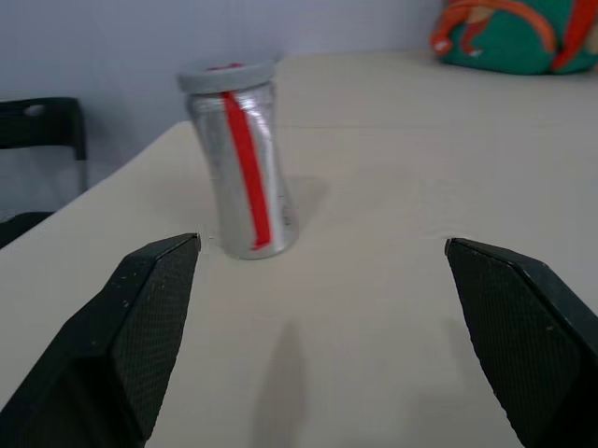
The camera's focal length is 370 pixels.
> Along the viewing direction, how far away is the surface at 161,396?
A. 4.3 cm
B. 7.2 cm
B.
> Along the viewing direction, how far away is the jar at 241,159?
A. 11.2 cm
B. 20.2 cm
B.
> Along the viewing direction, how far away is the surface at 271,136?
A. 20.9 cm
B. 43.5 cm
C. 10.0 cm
A.
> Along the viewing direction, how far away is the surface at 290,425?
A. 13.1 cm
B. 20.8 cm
A.
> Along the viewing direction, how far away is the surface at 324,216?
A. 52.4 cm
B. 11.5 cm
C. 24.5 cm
C.
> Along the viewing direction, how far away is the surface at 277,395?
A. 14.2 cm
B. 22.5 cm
A.
